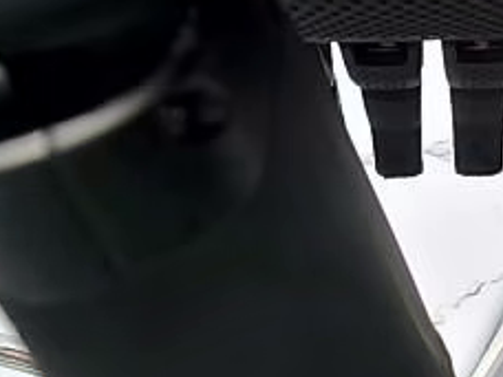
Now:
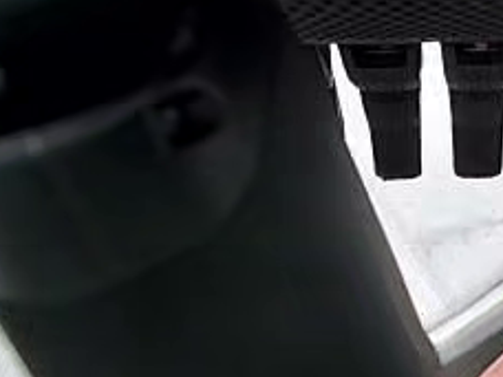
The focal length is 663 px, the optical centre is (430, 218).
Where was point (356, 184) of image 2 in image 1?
on the gripper
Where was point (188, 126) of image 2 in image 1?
on the gripper
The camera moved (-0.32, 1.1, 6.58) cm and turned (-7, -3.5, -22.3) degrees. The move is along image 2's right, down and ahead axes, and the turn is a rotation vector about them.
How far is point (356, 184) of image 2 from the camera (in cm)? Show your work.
Same point in image 1: it moves with the camera, so can't triangulate
Estimated depth ≈ 6.4 cm
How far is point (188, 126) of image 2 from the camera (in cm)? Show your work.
Same point in image 1: it moves with the camera, so can't triangulate
Estimated depth ≈ 5.1 cm
